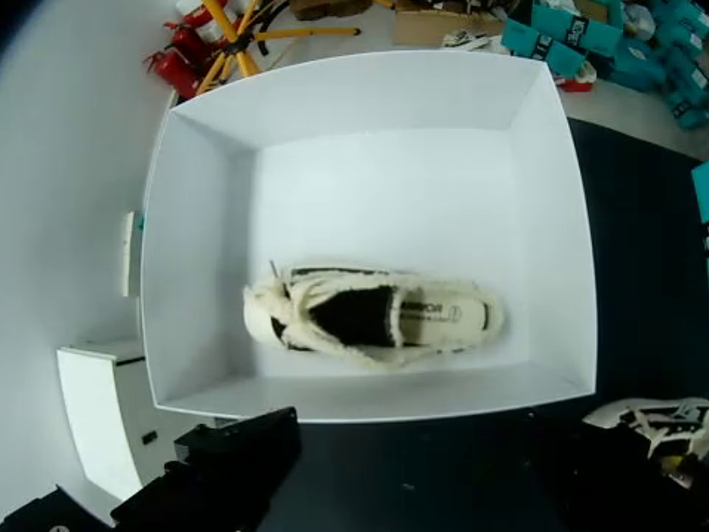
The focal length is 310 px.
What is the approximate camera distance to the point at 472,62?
226mm

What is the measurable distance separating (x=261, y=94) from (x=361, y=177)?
0.502 ft

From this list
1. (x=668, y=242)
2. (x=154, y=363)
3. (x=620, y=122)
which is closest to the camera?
(x=154, y=363)

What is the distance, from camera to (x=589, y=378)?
0.17 metres

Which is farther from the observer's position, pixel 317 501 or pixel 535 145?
pixel 317 501

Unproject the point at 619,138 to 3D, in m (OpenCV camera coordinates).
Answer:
(0.373, -0.209, 0.310)

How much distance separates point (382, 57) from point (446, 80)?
69 mm

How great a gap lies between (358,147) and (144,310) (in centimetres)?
29.4

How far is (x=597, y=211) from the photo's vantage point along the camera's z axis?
308mm

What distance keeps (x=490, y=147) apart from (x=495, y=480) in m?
0.42

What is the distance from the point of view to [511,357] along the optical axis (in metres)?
0.30

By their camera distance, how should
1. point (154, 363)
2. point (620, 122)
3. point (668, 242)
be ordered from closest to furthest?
point (154, 363) → point (668, 242) → point (620, 122)

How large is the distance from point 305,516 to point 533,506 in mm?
318

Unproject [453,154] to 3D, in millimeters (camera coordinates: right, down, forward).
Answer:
(112, -135, 343)

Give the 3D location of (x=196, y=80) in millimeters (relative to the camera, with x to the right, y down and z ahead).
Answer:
(-575, -648, 845)

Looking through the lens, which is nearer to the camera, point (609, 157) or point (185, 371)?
point (185, 371)

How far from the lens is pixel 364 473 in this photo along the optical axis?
32.1 centimetres

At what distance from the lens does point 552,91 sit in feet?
0.66

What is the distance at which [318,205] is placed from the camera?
0.36 metres

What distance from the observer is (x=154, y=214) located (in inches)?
10.26

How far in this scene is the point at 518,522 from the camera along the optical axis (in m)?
0.27

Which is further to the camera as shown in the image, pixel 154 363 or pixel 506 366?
pixel 506 366

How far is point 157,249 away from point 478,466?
428 millimetres
